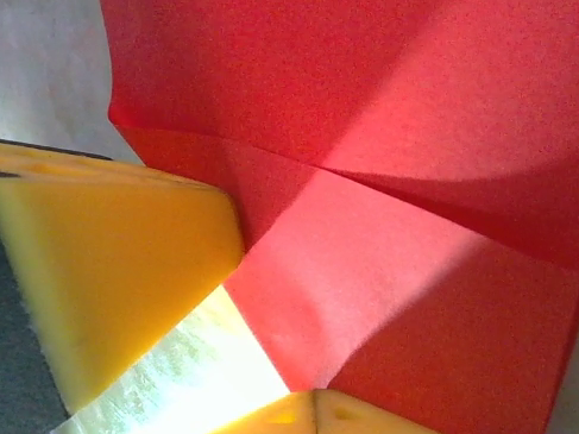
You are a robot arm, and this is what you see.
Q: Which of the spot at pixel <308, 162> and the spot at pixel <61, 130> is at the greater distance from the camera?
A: spot at pixel <61, 130>
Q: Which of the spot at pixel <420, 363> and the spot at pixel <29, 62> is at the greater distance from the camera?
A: spot at pixel <29, 62>
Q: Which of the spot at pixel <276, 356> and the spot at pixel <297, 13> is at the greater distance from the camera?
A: spot at pixel <276, 356>
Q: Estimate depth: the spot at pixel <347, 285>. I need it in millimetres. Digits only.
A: 75
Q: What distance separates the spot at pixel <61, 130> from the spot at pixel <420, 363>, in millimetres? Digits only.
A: 120
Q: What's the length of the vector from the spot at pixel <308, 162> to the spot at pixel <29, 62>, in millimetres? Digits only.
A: 108
